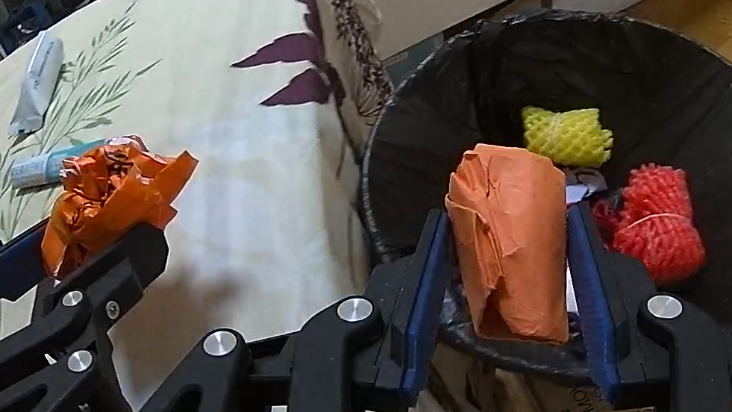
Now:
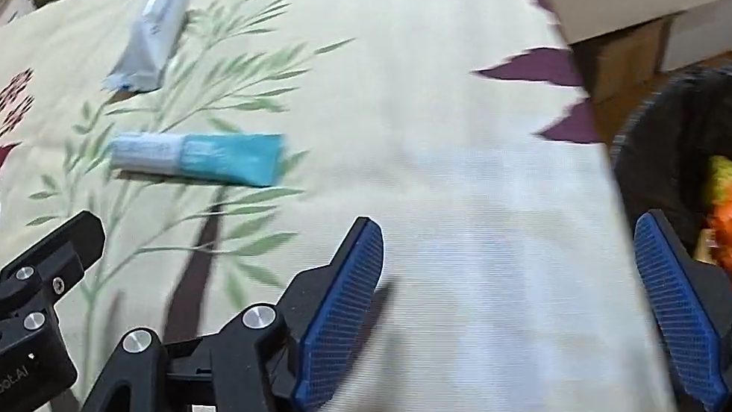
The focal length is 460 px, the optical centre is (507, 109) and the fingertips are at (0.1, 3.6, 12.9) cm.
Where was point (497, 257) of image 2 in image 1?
[216, 198]
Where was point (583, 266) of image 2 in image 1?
[271, 198]
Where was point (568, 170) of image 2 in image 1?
[280, 126]
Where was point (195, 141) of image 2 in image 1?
[56, 155]
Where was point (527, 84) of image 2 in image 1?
[266, 66]
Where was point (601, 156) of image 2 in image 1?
[310, 112]
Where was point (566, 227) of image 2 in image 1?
[265, 170]
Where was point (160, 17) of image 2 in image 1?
[39, 73]
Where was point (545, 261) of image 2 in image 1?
[247, 197]
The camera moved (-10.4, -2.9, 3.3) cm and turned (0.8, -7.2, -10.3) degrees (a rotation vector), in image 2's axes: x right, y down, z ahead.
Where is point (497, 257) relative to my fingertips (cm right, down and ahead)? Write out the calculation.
Same point in image 1: (216, 198)
Lens distortion: too large to triangulate
Estimated depth ≈ 14.4 cm
Right of the camera ≈ -0.3 cm
Down from the camera ≈ 4.8 cm
Offset = (right, down, depth) - fingertips = (-0.3, 4.8, 14.4) - (0.1, 3.6, 12.9) = (-0.4, 1.2, 1.5) cm
Would the fingertips close on that exact spot? maybe
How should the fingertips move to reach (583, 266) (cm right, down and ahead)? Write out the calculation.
Same point in image 1: (271, 198)
Lens distortion: too large to triangulate
Estimated depth ≈ 14.4 cm
Right of the camera ≈ 2.5 cm
Down from the camera ≈ 5.1 cm
Offset = (right, down, depth) - fingertips = (2.5, 5.1, 14.4) - (0.1, 3.6, 12.9) = (2.4, 1.5, 1.5) cm
Would the fingertips close on that exact spot? no
